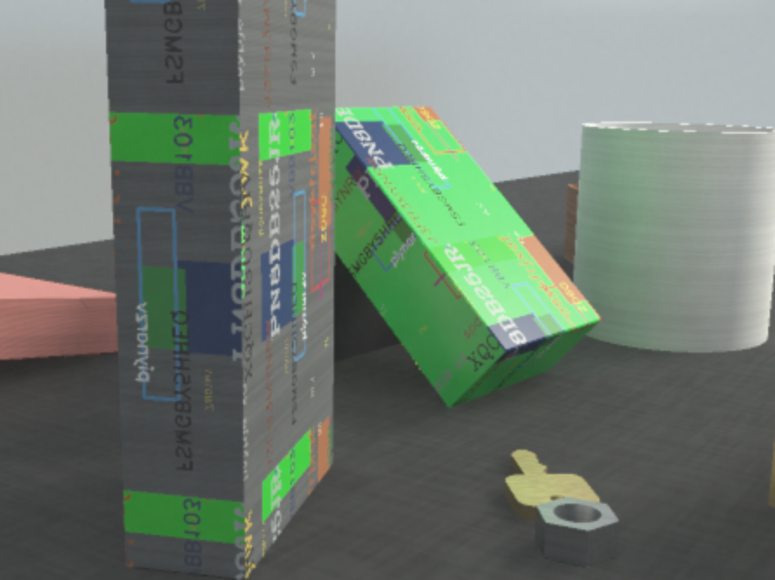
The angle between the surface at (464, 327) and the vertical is 0 degrees.
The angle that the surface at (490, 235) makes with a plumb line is 48 degrees.
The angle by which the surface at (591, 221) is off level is 90 degrees.
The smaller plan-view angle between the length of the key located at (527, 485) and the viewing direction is 7 degrees.
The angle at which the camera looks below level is 11 degrees.
